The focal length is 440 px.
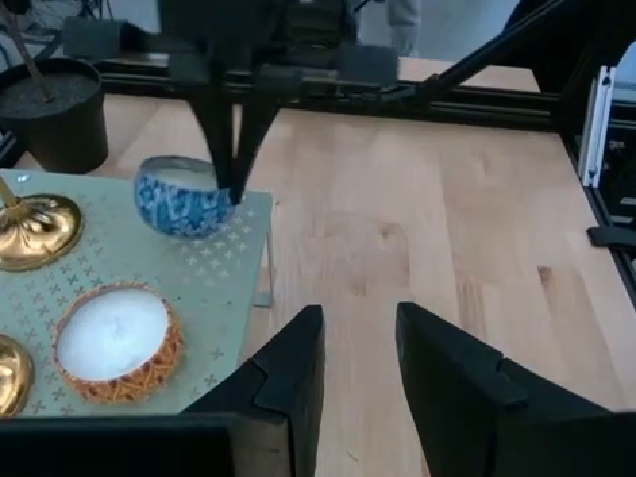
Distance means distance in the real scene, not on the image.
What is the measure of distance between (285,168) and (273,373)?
0.497 meters

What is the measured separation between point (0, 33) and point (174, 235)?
9.280 ft

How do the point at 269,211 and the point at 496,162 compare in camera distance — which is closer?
the point at 269,211

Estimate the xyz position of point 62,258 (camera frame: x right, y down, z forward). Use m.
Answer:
(-0.170, 0.014, 0.289)

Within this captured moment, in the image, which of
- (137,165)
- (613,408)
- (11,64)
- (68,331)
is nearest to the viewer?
(68,331)

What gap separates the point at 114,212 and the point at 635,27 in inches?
23.82

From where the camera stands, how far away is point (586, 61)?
1.829 ft

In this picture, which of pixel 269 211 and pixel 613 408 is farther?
pixel 613 408

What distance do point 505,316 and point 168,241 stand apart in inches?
12.87

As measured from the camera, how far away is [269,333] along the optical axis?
410mm

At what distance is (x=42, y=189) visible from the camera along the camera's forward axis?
326mm

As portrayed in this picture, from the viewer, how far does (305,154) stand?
572 mm

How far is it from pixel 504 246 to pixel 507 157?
0.162 metres

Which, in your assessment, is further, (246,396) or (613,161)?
(613,161)

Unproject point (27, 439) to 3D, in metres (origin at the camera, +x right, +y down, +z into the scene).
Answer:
(-0.024, 0.016, 0.035)

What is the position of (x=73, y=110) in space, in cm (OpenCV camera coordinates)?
(-26.0, -13.6, 46.1)

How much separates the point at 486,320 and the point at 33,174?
0.419 m

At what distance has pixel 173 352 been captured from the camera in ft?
0.750

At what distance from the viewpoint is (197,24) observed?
0.191 m

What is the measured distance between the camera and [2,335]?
24.7cm

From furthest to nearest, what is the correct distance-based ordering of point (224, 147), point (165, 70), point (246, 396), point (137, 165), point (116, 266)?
point (165, 70), point (137, 165), point (116, 266), point (224, 147), point (246, 396)

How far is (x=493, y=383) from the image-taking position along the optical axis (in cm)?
6.5

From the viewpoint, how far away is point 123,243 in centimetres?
29.8
